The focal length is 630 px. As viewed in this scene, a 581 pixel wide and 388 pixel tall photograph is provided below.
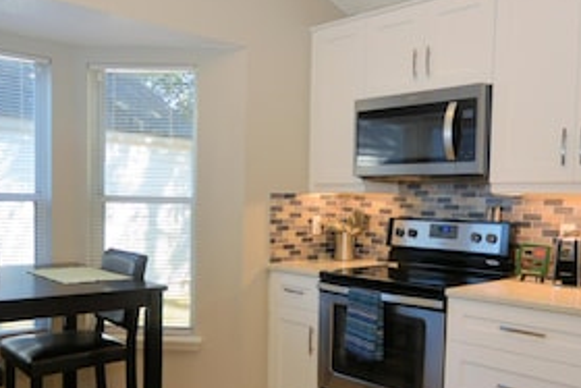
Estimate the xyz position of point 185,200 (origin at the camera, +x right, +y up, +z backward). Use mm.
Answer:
(-598, -45, -3573)

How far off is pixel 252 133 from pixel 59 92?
1058 millimetres

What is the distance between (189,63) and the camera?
3.56 m

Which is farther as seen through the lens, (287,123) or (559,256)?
(287,123)

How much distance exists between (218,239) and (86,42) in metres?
1.27

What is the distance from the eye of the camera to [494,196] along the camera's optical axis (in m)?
3.32

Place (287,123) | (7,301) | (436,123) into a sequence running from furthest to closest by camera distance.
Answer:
(287,123) > (436,123) > (7,301)

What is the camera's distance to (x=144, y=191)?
3.56 m

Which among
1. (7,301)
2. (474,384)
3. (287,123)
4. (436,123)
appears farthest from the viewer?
(287,123)

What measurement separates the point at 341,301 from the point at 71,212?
1.56m

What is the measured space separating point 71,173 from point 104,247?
450 mm

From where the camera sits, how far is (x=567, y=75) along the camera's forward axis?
2711 mm

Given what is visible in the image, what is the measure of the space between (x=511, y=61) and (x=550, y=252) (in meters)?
0.88

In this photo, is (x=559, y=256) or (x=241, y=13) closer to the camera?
(x=559, y=256)

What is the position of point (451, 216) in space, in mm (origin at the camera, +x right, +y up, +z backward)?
(871, -137, -3481)

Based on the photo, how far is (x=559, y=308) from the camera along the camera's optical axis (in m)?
2.35

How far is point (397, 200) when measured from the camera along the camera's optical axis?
3780mm

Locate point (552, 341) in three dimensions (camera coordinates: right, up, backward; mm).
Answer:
(993, -565, -2385)

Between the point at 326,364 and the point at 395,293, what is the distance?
0.61 meters

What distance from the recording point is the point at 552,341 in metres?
2.39

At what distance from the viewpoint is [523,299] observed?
246cm

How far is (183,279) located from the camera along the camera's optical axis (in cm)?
358

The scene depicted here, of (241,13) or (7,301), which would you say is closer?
(7,301)
